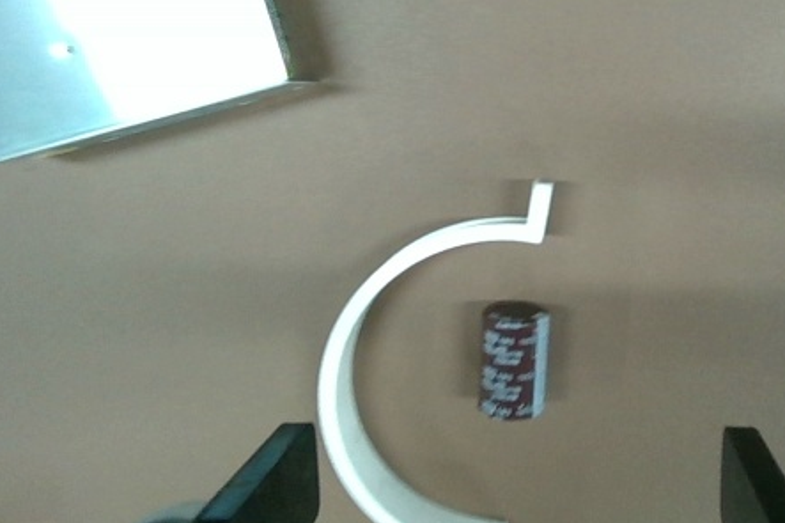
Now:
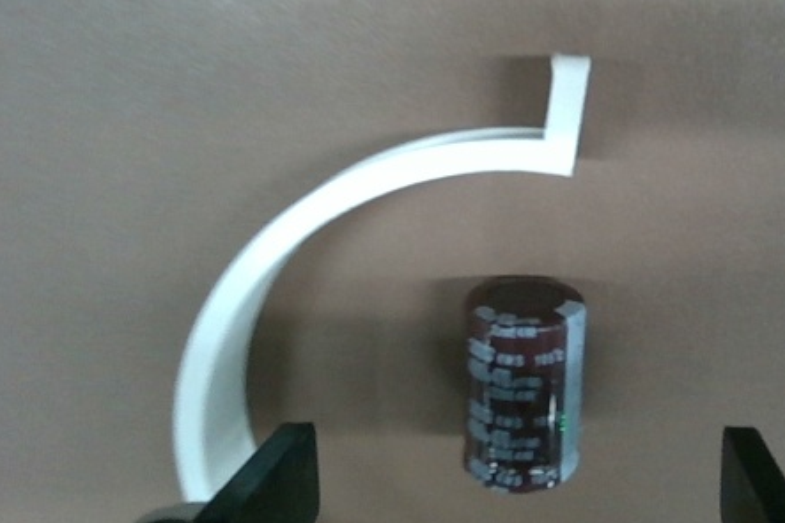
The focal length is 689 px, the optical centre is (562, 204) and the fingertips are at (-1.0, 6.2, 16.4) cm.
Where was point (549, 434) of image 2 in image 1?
[527, 384]
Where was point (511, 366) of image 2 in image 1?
[506, 345]
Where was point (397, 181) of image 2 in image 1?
[448, 246]
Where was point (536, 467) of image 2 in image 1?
[519, 404]
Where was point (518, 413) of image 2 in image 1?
[510, 372]
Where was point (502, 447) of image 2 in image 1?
[500, 392]
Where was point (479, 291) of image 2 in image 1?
[490, 307]
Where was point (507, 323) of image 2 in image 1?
[505, 321]
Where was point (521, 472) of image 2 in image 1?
[510, 407]
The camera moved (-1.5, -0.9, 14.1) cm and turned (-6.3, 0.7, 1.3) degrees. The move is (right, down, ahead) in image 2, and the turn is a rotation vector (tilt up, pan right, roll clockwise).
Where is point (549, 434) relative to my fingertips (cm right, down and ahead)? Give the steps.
Match in image 1: (527, 384)
Lens distortion: small
With the camera's turn undone = (527, 384) rotated by (6.3, -0.7, -1.3) degrees = (523, 306)
Shift in y = 306 − 434 = -128 px
Pixels from centre = 306 − 204 = 102 px
Depth = (focal length × move down − pixels from centre × move ahead) ÷ shift = (689 × (-0.9) − 102 × 14.1) ÷ (-128) = (-620.1 − 1438.2) ÷ (-128) = -2058.3 ÷ (-128) = 16.1 cm
Right of the camera = (x − centre x) × depth ÷ focal length = (549 − 562) × 16.1 ÷ 689 = -0.3 cm
Down from the camera = (y − centre y) × depth ÷ focal length = (434 − 204) × 16.1 ÷ 689 = 5.4 cm
Offset = (right, down, depth) − fingertips = (-0.3, 5.4, 16.1) − (-1.0, 6.2, 16.4) = (0.7, -0.8, -0.3) cm
If I closed now, would that point be between the fingertips? yes
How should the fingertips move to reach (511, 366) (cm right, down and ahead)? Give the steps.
Match in image 1: (506, 345)
Lens distortion: small
With the camera's turn undone = (506, 345) rotated by (6.3, -0.7, -1.3) degrees = (501, 269)
Shift in y = 269 − 366 = -97 px
Pixels from centre = 269 − 204 = 65 px
Depth = (focal length × move down − pixels from centre × move ahead) ÷ shift = (689 × (-0.9) − 65 × 14.1) ÷ (-97) = (-620.1 − 916.5) ÷ (-97) = -1536.6 ÷ (-97) = 15.8 cm
Right of the camera = (x − centre x) × depth ÷ focal length = (511 − 562) × 15.8 ÷ 689 = -1.2 cm
Down from the camera = (y − centre y) × depth ÷ focal length = (366 − 204) × 15.8 ÷ 689 = 3.7 cm
Offset = (right, down, depth) − fingertips = (-1.2, 3.7, 15.8) − (-1.0, 6.2, 16.4) = (-0.2, -2.5, -0.6) cm
If I closed now, would that point be between the fingertips? no
